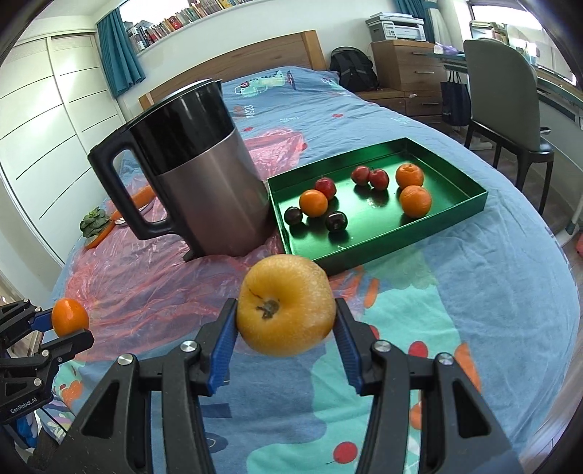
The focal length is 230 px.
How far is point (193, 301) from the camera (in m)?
0.26
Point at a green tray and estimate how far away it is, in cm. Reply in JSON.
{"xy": [369, 228], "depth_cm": 27.6}
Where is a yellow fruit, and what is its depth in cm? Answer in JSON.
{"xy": [286, 308], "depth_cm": 9.5}
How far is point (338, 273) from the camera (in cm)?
23.6
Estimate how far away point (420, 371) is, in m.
0.06
